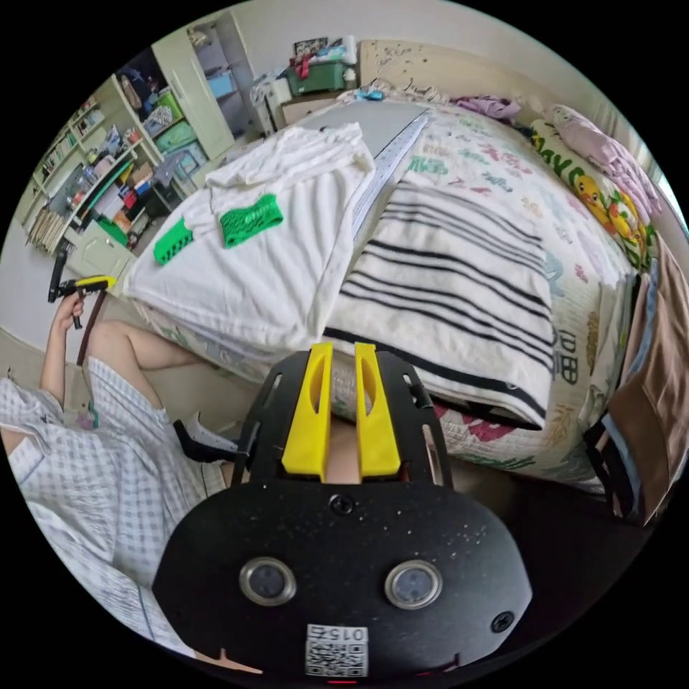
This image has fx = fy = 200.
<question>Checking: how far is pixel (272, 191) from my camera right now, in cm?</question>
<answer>36 cm.</answer>
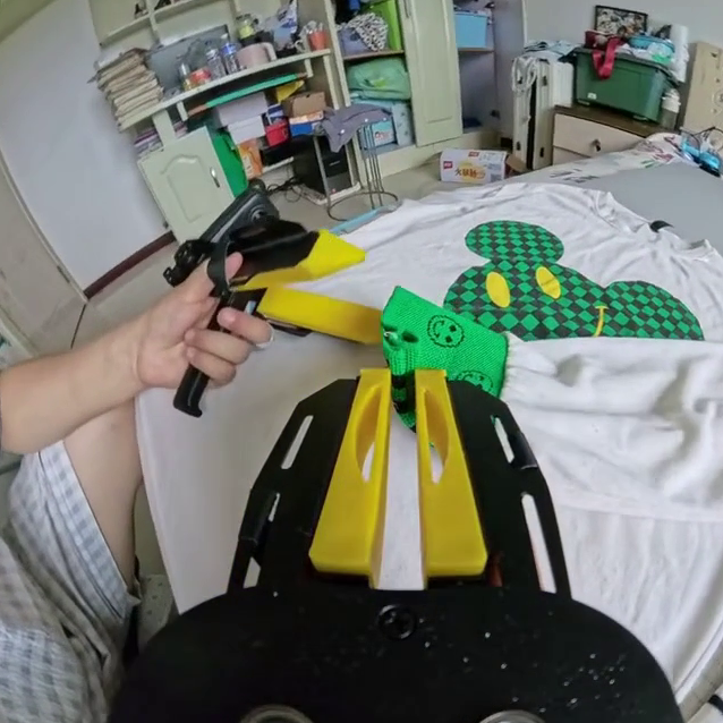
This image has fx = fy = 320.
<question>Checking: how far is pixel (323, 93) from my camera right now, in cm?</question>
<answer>169 cm.</answer>
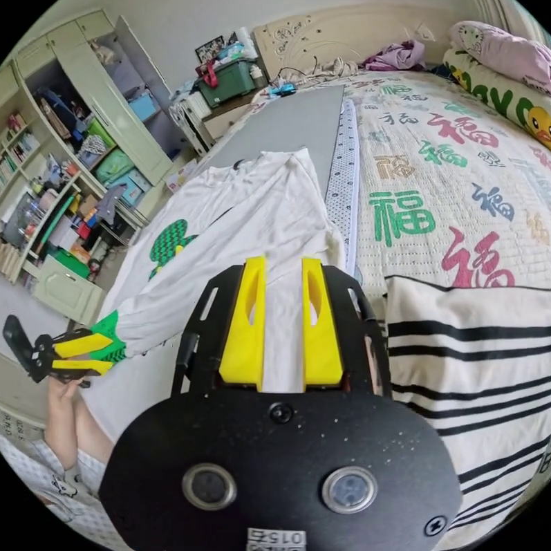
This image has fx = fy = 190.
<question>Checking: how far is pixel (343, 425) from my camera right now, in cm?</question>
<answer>4 cm.</answer>
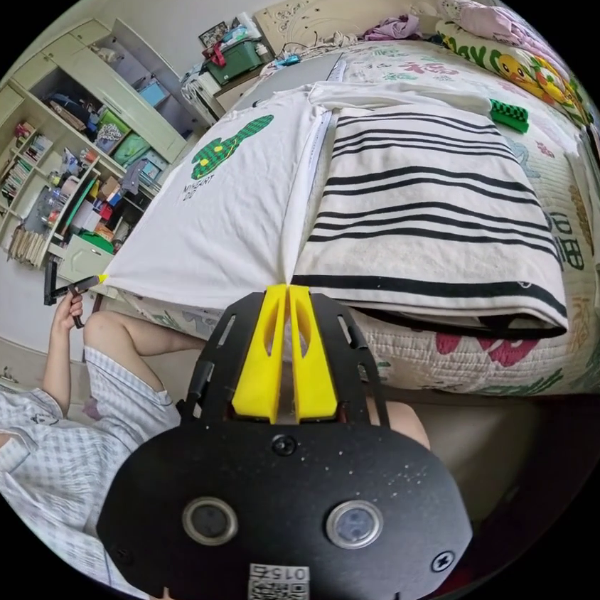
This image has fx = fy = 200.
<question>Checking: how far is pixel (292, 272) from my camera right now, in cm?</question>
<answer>24 cm.</answer>
